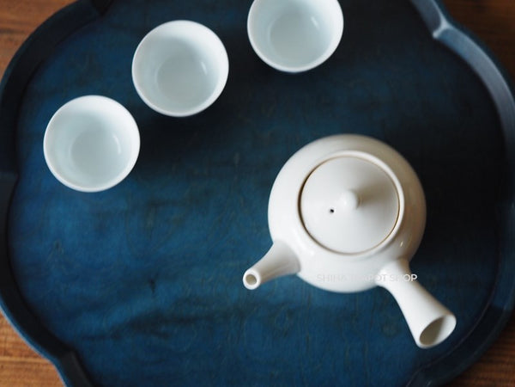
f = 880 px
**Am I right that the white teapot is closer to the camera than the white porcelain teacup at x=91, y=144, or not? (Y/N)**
Y.

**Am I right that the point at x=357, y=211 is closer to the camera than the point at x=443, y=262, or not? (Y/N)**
Y.

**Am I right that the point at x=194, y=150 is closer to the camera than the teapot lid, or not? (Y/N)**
N.

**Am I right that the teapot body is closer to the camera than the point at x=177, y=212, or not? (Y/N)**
Y.

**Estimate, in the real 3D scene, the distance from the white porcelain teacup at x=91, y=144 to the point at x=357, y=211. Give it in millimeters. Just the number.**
231

